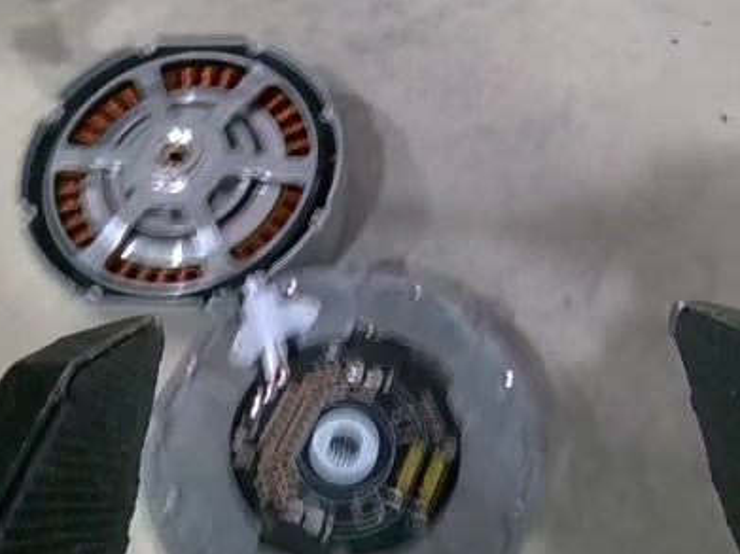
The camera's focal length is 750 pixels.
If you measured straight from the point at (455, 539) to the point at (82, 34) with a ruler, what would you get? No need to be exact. 0.23 metres.
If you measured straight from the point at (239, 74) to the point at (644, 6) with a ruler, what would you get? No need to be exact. 0.15 metres.
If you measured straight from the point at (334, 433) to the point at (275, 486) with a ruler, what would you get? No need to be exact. 0.02 metres.
